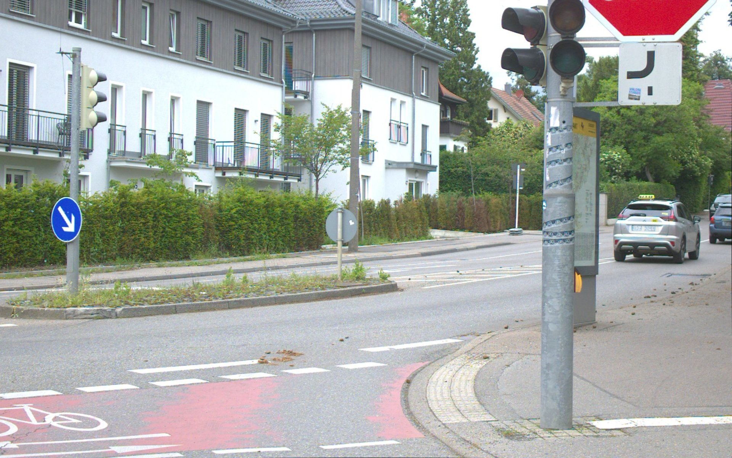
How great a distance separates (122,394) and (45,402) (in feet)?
2.19

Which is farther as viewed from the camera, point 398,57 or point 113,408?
point 398,57

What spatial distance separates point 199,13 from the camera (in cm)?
4717

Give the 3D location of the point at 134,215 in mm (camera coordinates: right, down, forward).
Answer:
(-5749, -225, 32782)

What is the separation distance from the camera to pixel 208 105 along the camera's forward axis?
47.6 metres

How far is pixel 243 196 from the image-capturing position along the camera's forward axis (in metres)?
41.3

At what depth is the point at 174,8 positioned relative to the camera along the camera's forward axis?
45.6m

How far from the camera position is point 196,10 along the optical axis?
47.1m

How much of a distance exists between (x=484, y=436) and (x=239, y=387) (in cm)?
288

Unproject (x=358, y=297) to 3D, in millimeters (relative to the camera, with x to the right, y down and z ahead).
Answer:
(-85, 1157, 20800)

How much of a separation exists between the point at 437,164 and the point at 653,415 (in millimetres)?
54452

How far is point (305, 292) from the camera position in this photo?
20.0 metres

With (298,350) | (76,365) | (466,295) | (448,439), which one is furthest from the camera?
(466,295)

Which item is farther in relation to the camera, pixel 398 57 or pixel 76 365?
pixel 398 57

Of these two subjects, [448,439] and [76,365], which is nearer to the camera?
[448,439]

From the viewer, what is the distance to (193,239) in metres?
34.4

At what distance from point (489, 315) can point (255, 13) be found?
113 ft

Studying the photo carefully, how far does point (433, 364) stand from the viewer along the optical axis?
12.9m

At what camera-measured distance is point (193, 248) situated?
3446 centimetres

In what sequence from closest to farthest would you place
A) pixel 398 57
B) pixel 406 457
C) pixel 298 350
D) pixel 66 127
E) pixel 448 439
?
pixel 406 457 → pixel 448 439 → pixel 298 350 → pixel 66 127 → pixel 398 57

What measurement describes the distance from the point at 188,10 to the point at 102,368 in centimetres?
3580

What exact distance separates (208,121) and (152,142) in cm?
374

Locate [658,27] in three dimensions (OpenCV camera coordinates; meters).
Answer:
(1.98, -1.31, 8.79)
